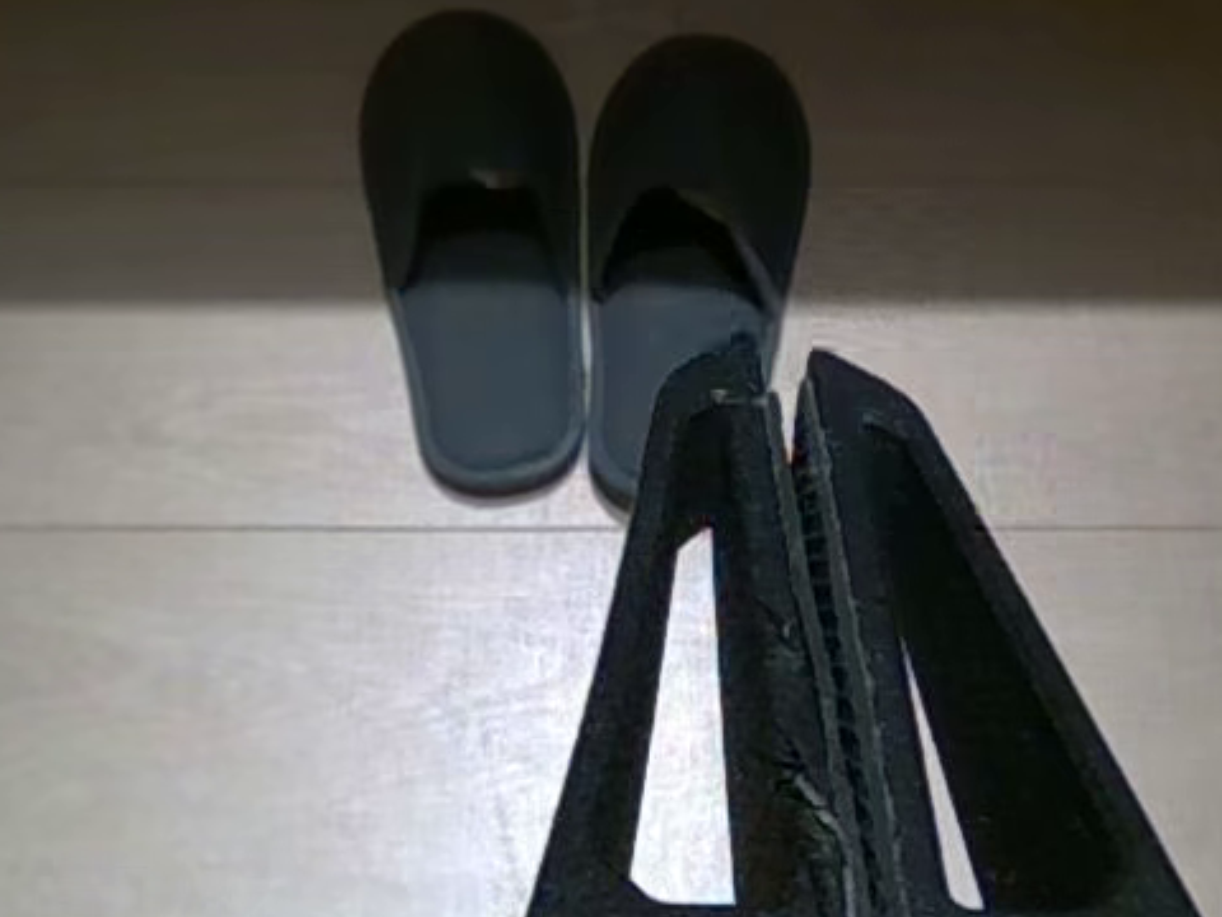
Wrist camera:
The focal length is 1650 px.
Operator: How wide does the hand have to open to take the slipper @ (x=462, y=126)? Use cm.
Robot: Around 10 cm across.
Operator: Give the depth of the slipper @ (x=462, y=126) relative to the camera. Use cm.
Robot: 81 cm or so.
